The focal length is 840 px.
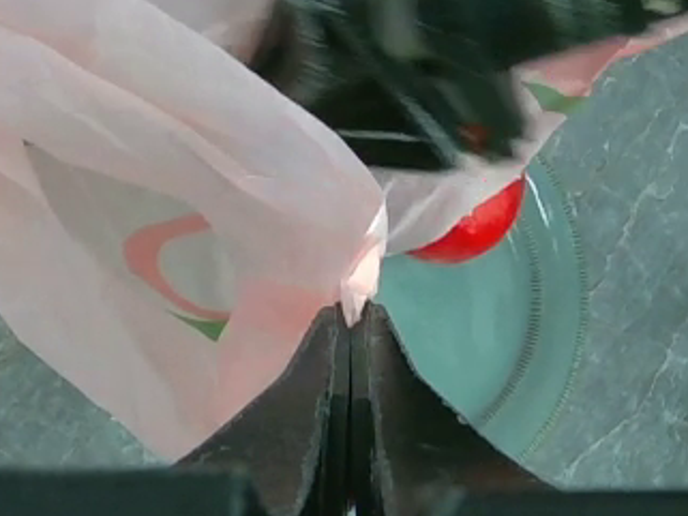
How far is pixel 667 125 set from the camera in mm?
533

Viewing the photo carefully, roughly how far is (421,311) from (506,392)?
64 millimetres

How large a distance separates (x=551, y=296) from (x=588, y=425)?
79 mm

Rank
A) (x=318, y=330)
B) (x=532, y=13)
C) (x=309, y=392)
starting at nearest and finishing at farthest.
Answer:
(x=309, y=392), (x=318, y=330), (x=532, y=13)

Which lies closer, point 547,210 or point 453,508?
point 453,508

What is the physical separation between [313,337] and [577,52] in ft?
0.366

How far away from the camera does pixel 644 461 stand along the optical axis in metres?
0.485

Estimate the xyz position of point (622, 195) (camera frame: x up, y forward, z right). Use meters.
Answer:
(0.038, 0.507, 0.170)

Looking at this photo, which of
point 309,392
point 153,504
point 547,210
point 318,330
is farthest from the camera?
point 547,210

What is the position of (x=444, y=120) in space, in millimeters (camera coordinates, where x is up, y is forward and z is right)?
(35, 210, 25)

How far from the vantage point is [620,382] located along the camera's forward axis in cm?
48.6

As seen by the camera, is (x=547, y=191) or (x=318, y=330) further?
(x=547, y=191)

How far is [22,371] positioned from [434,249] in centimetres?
18.2

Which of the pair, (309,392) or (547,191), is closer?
(309,392)

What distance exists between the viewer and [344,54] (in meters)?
0.199

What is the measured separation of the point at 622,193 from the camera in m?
0.507

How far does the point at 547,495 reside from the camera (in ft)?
0.111

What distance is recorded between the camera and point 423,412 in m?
0.098

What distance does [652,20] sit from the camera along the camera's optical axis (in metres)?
0.195

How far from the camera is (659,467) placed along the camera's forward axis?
0.489 m

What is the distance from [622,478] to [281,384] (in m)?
0.419

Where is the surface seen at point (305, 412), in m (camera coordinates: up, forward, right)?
(-0.018, 0.098, -0.004)

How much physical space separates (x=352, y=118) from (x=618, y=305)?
321 mm
